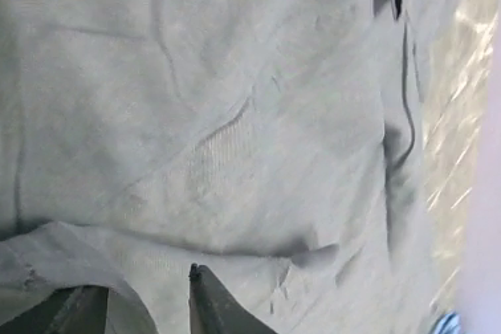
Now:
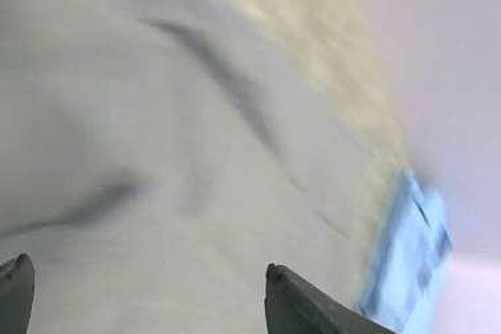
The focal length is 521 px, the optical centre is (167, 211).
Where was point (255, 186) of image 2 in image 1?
[371, 282]
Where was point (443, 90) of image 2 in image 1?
out of view
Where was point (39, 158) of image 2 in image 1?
[280, 199]
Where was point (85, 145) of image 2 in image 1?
[306, 201]
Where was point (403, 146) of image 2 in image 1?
[458, 289]
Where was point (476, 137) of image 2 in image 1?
out of view
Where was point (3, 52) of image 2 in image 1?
[301, 103]
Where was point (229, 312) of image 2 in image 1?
out of view
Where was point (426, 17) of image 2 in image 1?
out of view
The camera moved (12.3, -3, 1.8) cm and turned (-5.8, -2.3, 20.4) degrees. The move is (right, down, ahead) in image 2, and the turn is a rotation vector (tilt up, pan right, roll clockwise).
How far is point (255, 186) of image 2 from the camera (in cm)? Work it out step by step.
In image 1: (371, 282)
Lens distortion: small
Without the rotation = (371, 282) rotated by (5.8, 2.3, -20.4) degrees = (398, 150)
Shift in x = 398 − 255 = 143 px
Pixels from centre = 398 − 167 = 231 px
Depth = (focal length × move right − pixels from centre × move ahead) ÷ shift = (521 × 12.3 − 231 × 1.8) ÷ 143 = (6408.3 − 415.8) ÷ 143 = 5992.5 ÷ 143 = 41.9 cm
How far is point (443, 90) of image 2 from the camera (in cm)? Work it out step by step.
In image 1: out of view, so can't triangulate
Depth by eye ≈ 57.1 cm
